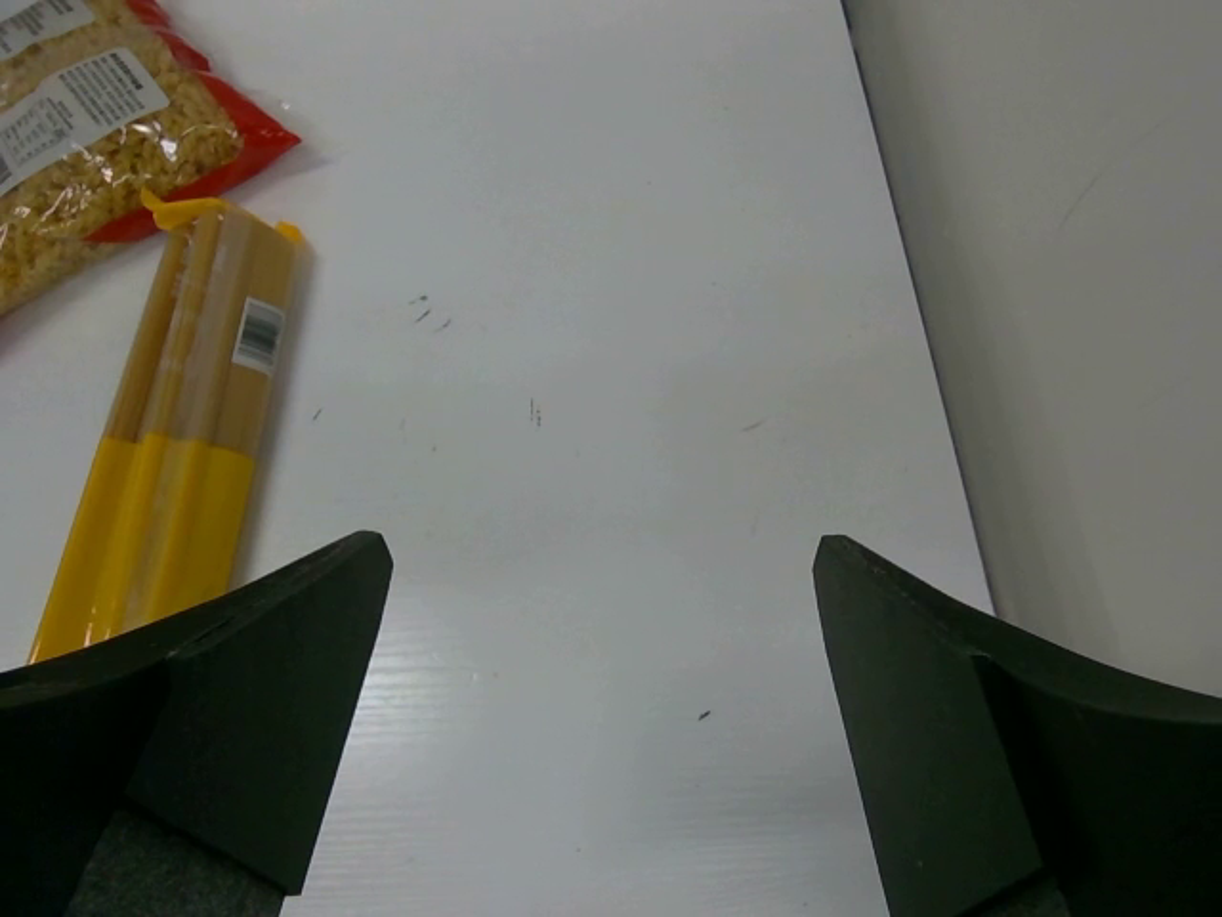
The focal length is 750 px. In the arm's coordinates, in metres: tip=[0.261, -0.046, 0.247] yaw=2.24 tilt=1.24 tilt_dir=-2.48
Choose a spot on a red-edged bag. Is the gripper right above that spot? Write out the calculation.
Red-edged bag: pixel (117, 109)
Spot straight below the gripper: (597, 663)
Error right in the picture ≈ -0.266 m
Error up in the picture ≈ 0.278 m
Picture right, in the arm's axes = (cos(yaw), sin(yaw)) = (cos(2.24), sin(2.24)) = (-0.620, 0.784)
Picture up, in the arm's axes = (-sin(yaw), cos(yaw)) = (-0.784, -0.620)
Move = error right × picture right + error up × picture up = -0.266 × (-0.620, 0.784) + 0.278 × (-0.784, -0.620) = (-0.053, -0.381) m
Target = tip + move = (0.261, -0.046) + (-0.053, -0.381) = (0.208, -0.427) m
Distance to move = √((-0.053)² + (-0.381)²) = 0.385 m
Lined up (within 0.02 m)? 0.385 ≥ 0.02, so no
